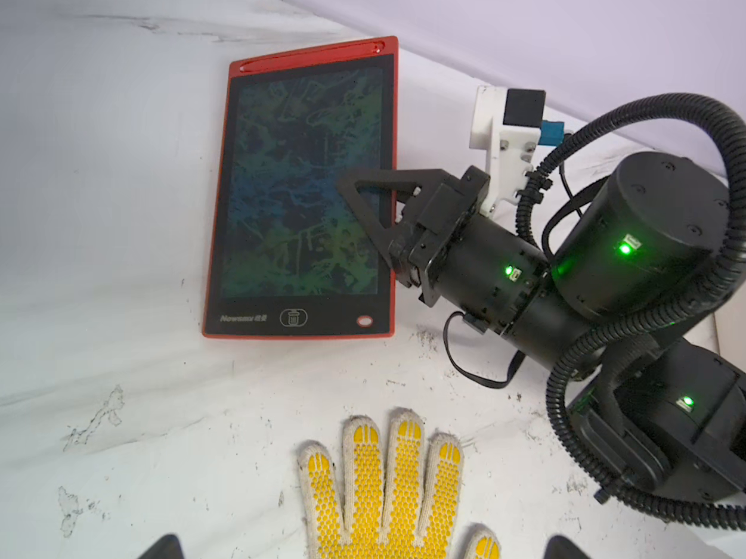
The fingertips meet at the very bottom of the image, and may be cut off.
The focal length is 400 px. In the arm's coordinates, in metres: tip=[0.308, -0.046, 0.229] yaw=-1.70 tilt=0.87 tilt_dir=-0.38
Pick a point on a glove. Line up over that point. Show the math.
Glove: at (389, 536)
Going straight down, the gripper lands at: (289, 517)
Gap right in the picture ≈ 0.072 m
Gap up in the picture ≈ -0.013 m
Picture right, in the arm's axes = (cos(yaw), sin(yaw)) = (cos(-1.70), sin(-1.70)) = (-0.129, -0.992)
Picture up, in the arm's axes = (-sin(yaw), cos(yaw)) = (0.992, -0.129)
Move = gap right × picture right + gap up × picture up = 0.072 × (-0.129, -0.992) + (-0.013) × (0.992, -0.129) = (-0.022, -0.070) m
Goal = tip + move = (0.308, -0.046) + (-0.022, -0.070) = (0.286, -0.116) m
Distance to move = √((-0.022)² + (-0.070)²) = 0.073 m
Lined up before moving (within 0.02 m)? 0.073 ≥ 0.02, so no
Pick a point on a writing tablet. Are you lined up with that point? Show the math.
Writing tablet: at (289, 183)
Going straight down, the gripper lands at: (289, 517)
Gap right in the picture ≈ -0.021 m
Gap up in the picture ≈ 0.224 m
Picture right, in the arm's axes = (cos(yaw), sin(yaw)) = (cos(-1.70), sin(-1.70)) = (-0.129, -0.992)
Picture up, in the arm's axes = (-sin(yaw), cos(yaw)) = (0.992, -0.129)
Move = gap right × picture right + gap up × picture up = -0.021 × (-0.129, -0.992) + 0.224 × (0.992, -0.129) = (0.225, -0.008) m
Goal = tip + move = (0.308, -0.046) + (0.225, -0.008) = (0.533, -0.054) m
Distance to move = √(0.225² + (-0.008)²) = 0.225 m
Lined up (within 0.02 m)? 0.225 ≥ 0.02, so no
